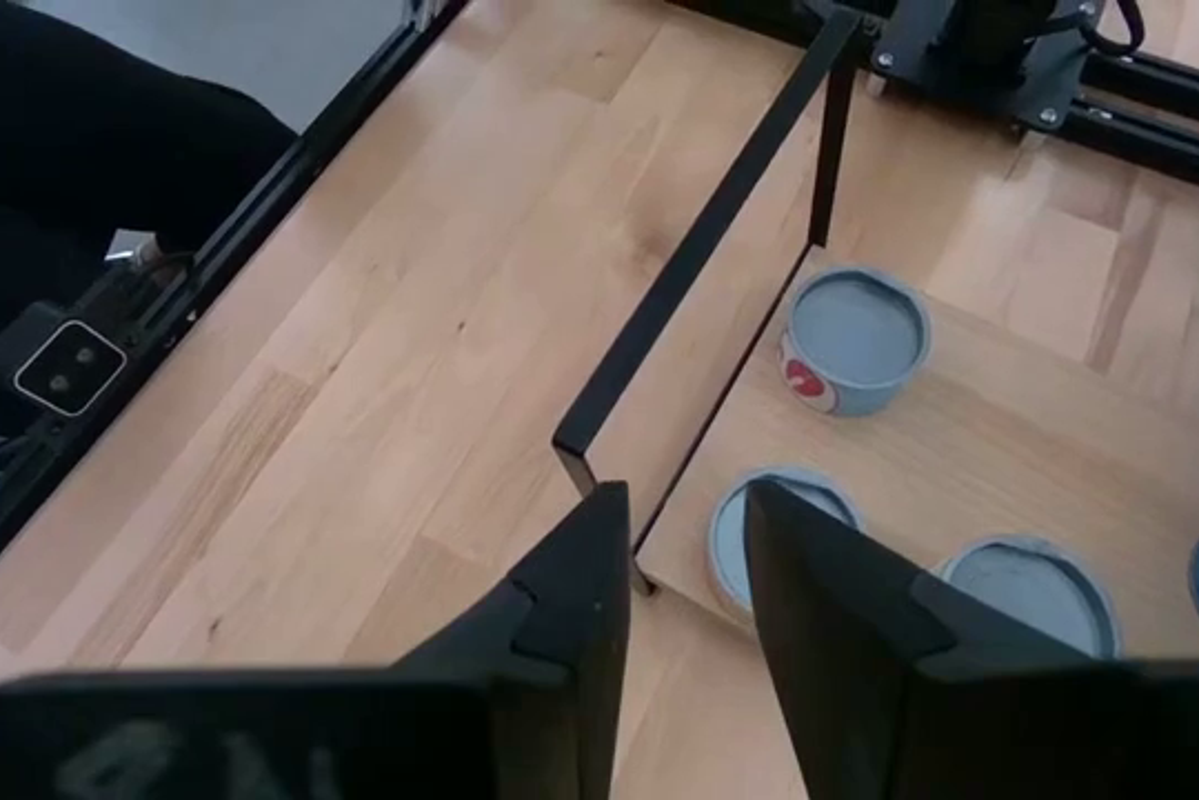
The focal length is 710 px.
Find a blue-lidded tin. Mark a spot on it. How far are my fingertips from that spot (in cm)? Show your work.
Where the fingertips would meet: at (695, 521), depth ≈ 10.9 cm
Blue-lidded tin: at (858, 318), depth ≈ 33.3 cm
Ahead = object depth - fingertip depth = 33.3 - 10.9 = 22.4 cm
Right of the fingertips ≈ 9.8 cm
Down from the fingertips ≈ -5.7 cm
Total distance = sqrt(ahead^2 + right^2 + down^2) = sqrt(22.4^2 + 9.8^2 + (-5.7)^2) = 25.1 cm
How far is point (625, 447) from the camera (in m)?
0.379
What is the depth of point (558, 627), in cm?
6.1
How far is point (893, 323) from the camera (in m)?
0.331
